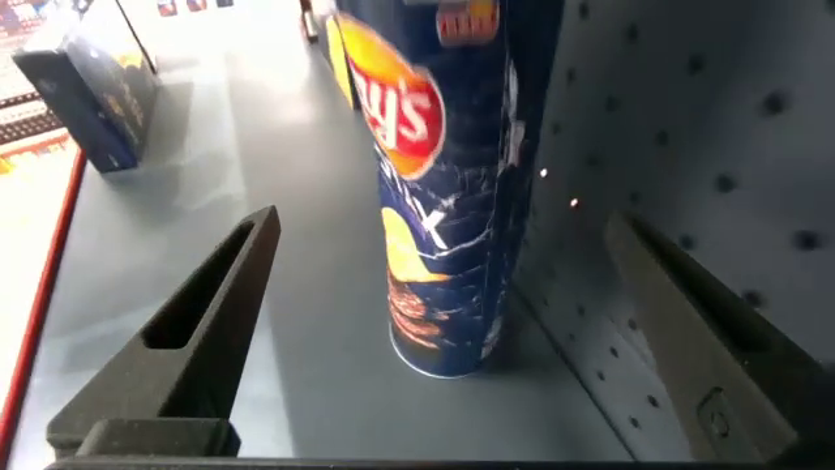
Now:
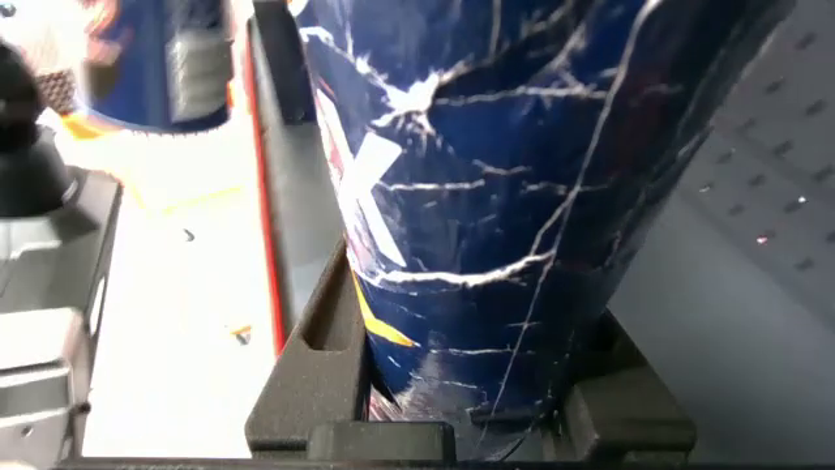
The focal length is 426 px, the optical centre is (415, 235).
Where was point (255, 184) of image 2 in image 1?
[49, 240]
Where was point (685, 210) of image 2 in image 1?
hidden
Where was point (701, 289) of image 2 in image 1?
hidden
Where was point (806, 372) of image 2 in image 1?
[540, 412]
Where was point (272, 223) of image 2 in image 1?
[51, 283]
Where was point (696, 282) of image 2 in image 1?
hidden
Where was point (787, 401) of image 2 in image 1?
[509, 446]
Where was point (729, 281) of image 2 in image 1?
hidden
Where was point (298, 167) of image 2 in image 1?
[103, 217]
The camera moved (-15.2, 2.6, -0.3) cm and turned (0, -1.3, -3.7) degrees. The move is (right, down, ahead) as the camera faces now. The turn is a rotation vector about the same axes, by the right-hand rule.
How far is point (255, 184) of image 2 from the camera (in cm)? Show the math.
Same point in image 1: (49, 240)
Lens distortion: small
With the camera's turn undone = (49, 240) rotated by (0, 1.3, 3.7) degrees = (66, 217)
Disparity in x = 66 − 255 = -189 px
Pixels from centre = 66 − 415 = -349 px
Depth = (focal length × move right − pixels from centre × move ahead) / disparity = (426 × (-15.2) − (-349) × (-0.3)) / (-189) = (-6475.2 − 104.7) / (-189) = -6579.9 / (-189) = 34.8 cm
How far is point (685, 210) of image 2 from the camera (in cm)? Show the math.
Same point in image 1: hidden, so can't triangulate
Estimated depth ≈ 30.8 cm
